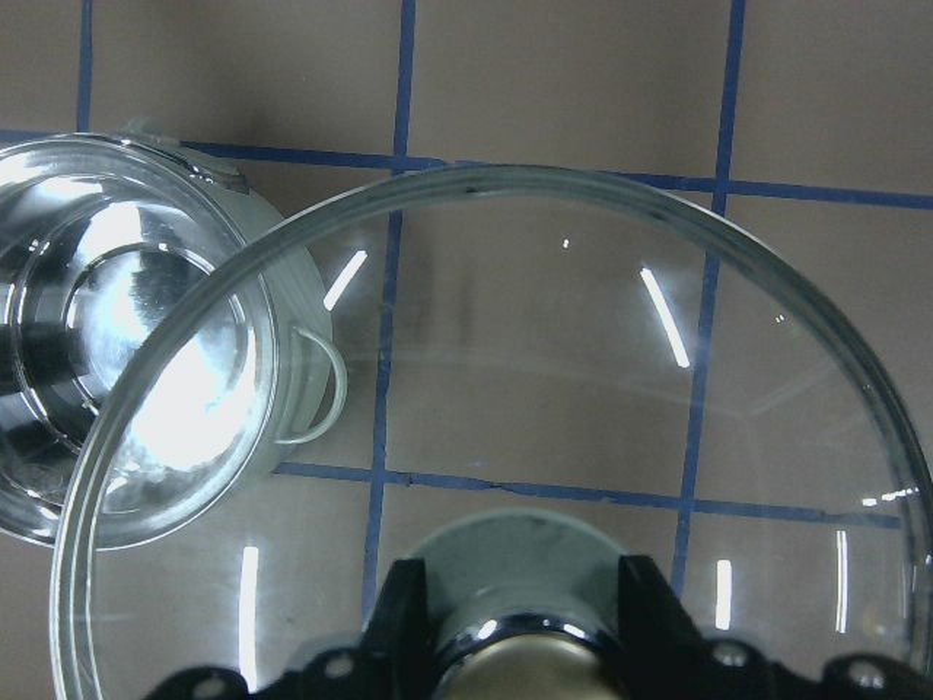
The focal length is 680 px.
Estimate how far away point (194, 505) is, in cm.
40.6
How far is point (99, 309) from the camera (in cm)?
48.2
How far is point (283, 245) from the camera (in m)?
0.188
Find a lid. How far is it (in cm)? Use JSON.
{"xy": [564, 341], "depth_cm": 50.6}
